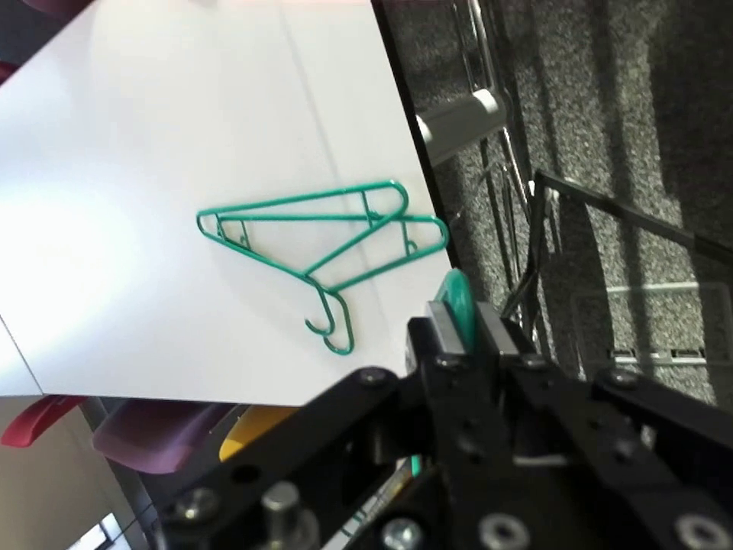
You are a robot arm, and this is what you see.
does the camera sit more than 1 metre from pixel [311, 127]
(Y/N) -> N
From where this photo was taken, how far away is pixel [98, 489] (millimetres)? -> It's about 3751 millimetres away.
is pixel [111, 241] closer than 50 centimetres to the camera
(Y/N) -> N
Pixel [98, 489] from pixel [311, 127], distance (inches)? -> About 156.7 inches, straight-line.
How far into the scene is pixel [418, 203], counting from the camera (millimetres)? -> I'd say 662 millimetres.
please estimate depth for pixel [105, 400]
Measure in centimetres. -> It's roughly 354.2 centimetres from the lens.
